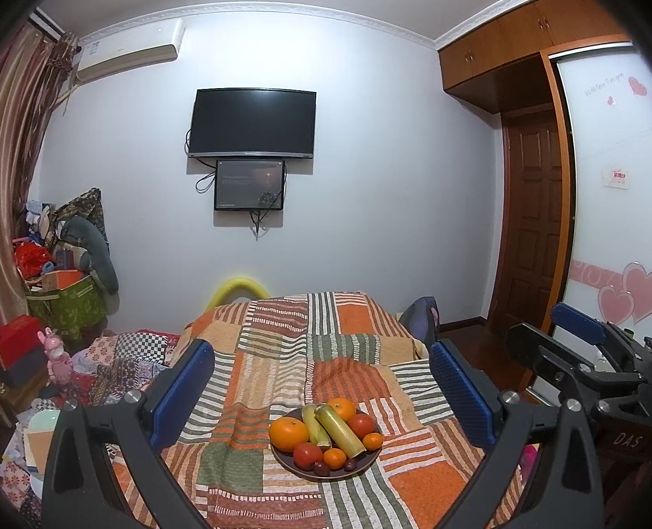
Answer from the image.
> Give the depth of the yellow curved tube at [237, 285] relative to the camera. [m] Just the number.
1.503
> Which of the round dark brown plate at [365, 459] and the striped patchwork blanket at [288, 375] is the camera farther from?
striped patchwork blanket
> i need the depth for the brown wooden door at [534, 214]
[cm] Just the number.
157.2
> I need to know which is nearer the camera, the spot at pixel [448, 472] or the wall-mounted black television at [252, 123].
spot at pixel [448, 472]
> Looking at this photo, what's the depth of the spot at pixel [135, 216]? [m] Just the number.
1.264
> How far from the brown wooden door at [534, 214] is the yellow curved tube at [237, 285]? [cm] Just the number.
227.2
